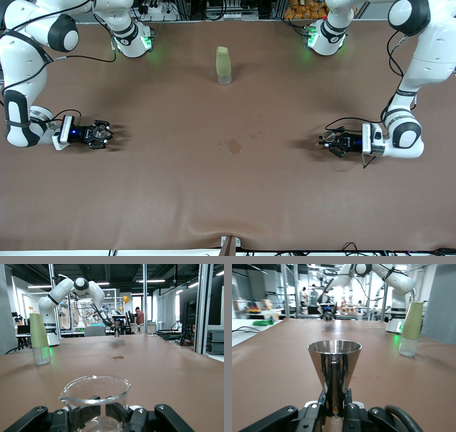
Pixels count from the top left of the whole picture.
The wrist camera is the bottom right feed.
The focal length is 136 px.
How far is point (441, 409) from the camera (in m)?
0.308
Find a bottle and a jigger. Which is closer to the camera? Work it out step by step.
Bottle: at (410, 328), depth ≈ 56.3 cm
Jigger: at (334, 359), depth ≈ 10.5 cm
Comparison: 10.5 < 56.3
Closer: jigger
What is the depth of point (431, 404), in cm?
32.1
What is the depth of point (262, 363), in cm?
48.1
